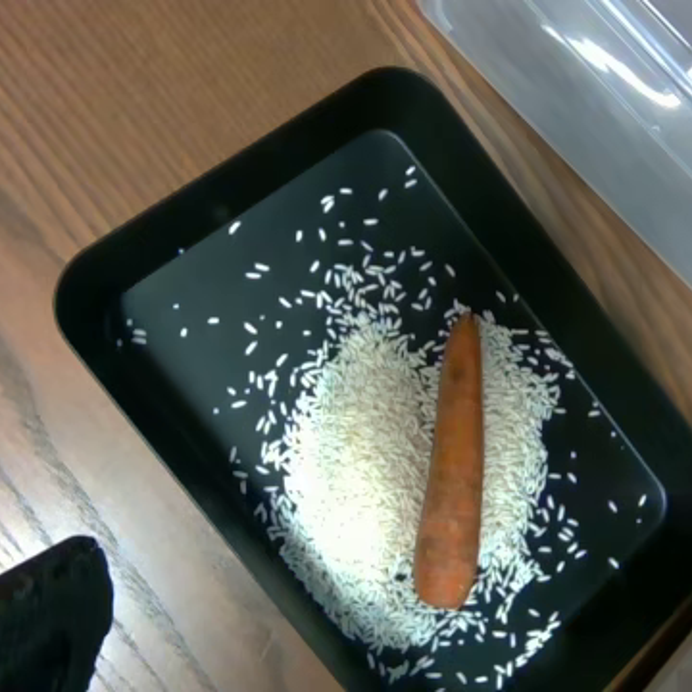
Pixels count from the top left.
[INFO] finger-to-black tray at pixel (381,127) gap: 253 millimetres
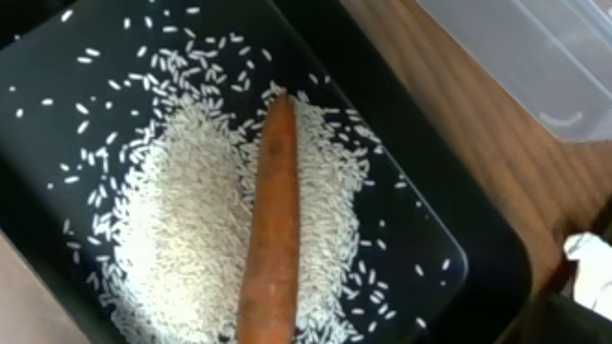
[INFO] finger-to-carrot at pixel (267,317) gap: 186 millimetres
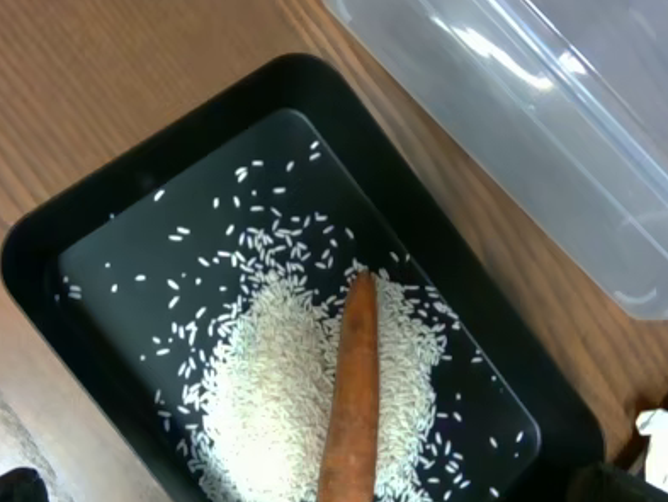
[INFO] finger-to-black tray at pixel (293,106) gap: 251 millimetres
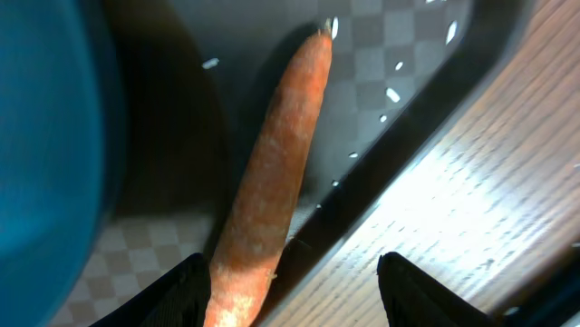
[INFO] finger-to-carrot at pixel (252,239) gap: 21 millimetres
